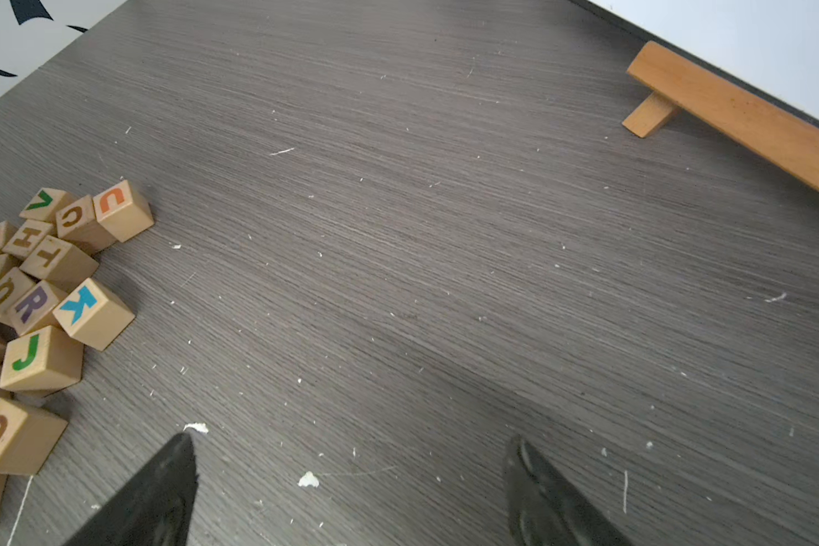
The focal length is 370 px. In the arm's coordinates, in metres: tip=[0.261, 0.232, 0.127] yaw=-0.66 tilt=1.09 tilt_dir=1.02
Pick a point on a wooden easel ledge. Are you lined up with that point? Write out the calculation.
Wooden easel ledge: pixel (751, 130)
Where the gripper would land if it went straight down: (410, 488)
Error right in the picture ≈ 0.202 m
Error up in the picture ≈ 0.153 m
Picture right, in the arm's axes = (cos(yaw), sin(yaw)) = (cos(-0.66), sin(-0.66)) = (0.790, -0.613)
Picture up, in the arm's axes = (-sin(yaw), cos(yaw)) = (0.613, 0.790)
Move = error right * picture right + error up * picture up = 0.202 * (0.790, -0.613) + 0.153 * (0.613, 0.790) = (0.253, -0.003) m
Goal = tip + move = (0.261, 0.232) + (0.253, -0.003) = (0.514, 0.229) m
Distance to move = sqrt(0.253^2 + (-0.003)^2) = 0.253 m
Lined up (within 0.02 m)? 0.253 >= 0.02, so no
